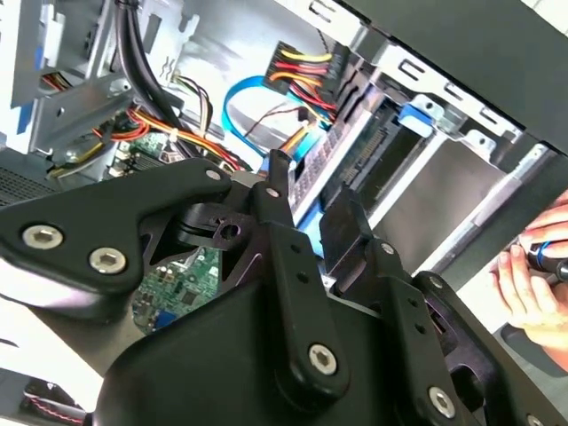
[request] Quick sanity check: the spot at x=20, y=122 more than 28 centimeters out from the camera?
(1) Yes (2) No
[reply] 2
[request] Please tell me the depth of the spot at x=254, y=310 as seen from the camera.
(1) 15.9 centimeters (2) 32.8 centimeters (3) 7.7 centimeters
[reply] 3
[request] Which is the closer of the two, the spot at x=256, y=257 or the spot at x=243, y=360?
(1) the spot at x=256, y=257 (2) the spot at x=243, y=360
[reply] 2
[request] Estimate depth: the spot at x=112, y=306.
(1) 3.4 centimeters (2) 6.4 centimeters
[reply] 2
[request] what depth is the spot at x=371, y=200 at
(1) 10.1 centimeters (2) 5.0 centimeters (3) 20.3 centimeters (4) 41.0 centimeters
[reply] 3
